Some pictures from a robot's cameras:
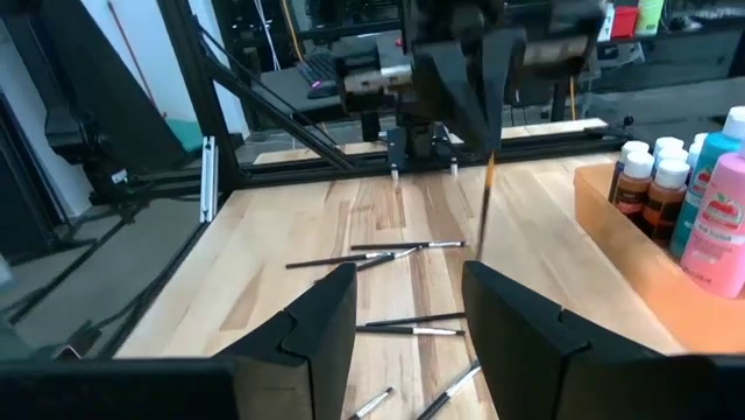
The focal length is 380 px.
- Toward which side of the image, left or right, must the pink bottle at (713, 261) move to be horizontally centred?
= left
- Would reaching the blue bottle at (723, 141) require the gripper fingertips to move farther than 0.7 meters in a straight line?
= no
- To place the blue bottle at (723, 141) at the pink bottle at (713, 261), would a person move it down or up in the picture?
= down
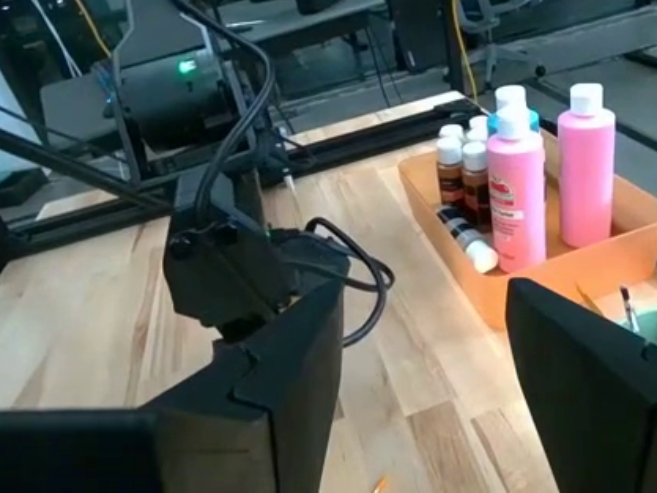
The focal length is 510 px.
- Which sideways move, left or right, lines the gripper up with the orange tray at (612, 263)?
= right
